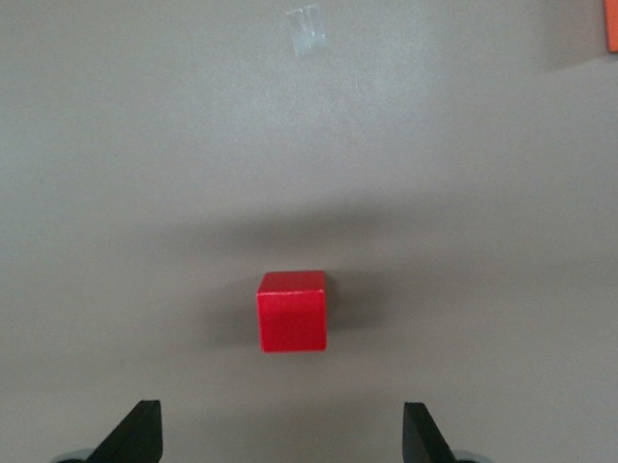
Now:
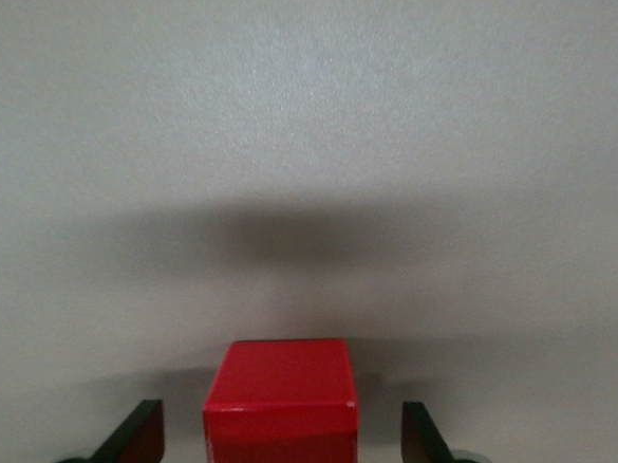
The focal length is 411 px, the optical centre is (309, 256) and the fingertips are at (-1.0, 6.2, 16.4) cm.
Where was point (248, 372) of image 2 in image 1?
[276, 281]
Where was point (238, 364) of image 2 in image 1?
[271, 278]
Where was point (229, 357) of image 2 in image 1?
[266, 276]
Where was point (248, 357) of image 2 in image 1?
[276, 276]
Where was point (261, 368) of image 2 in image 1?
[282, 280]
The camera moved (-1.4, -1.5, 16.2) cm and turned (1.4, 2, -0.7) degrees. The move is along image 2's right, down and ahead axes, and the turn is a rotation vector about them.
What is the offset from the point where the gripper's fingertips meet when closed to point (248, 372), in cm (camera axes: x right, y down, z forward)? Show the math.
Same point in image 1: (276, 281)
Lens distortion: small
Without the rotation = (276, 281) rotated by (-1.4, -2, 0.7) degrees = (261, 291)
Shift in y = 291 − 372 = -81 px
Pixels from centre = 291 − 256 = 35 px
Depth = (focal length × move down − pixels from centre × move ahead) ÷ shift = (411 × (-1.5) − 35 × 16.2) ÷ (-81) = (-616.5 − 567) ÷ (-81) = -1183.5 ÷ (-81) = 14.6 cm
Right of the camera = (x − centre x) × depth ÷ focal length = (248 − 309) × 14.6 ÷ 411 = -2.2 cm
Down from the camera = (y − centre y) × depth ÷ focal length = (372 − 256) × 14.6 ÷ 411 = 4.1 cm
From the fingertips = (right, down, depth) − fingertips = (-2.2, 4.1, 14.6) − (-1.0, 6.2, 16.4) = (-1.2, -2.1, -1.8) cm
Would the fingertips close on that exact spot? no
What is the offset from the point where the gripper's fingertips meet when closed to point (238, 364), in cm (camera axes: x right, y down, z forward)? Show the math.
Same point in image 1: (271, 278)
Lens distortion: small
Without the rotation = (271, 278) rotated by (-1.4, -2, 0.7) degrees = (256, 288)
Shift in y = 288 − 364 = -76 px
Pixels from centre = 288 − 256 = 32 px
Depth = (focal length × move down − pixels from centre × move ahead) ÷ shift = (411 × (-1.5) − 32 × 16.2) ÷ (-76) = (-616.5 − 518.4) ÷ (-76) = -1134.9 ÷ (-76) = 14.9 cm
Right of the camera = (x − centre x) × depth ÷ focal length = (238 − 309) × 14.9 ÷ 411 = -2.6 cm
Down from the camera = (y − centre y) × depth ÷ focal length = (364 − 256) × 14.9 ÷ 411 = 3.9 cm
From the fingertips = (right, down, depth) − fingertips = (-2.6, 3.9, 14.9) − (-1.0, 6.2, 16.4) = (-1.6, -2.3, -1.5) cm
Would the fingertips close on that exact spot? no
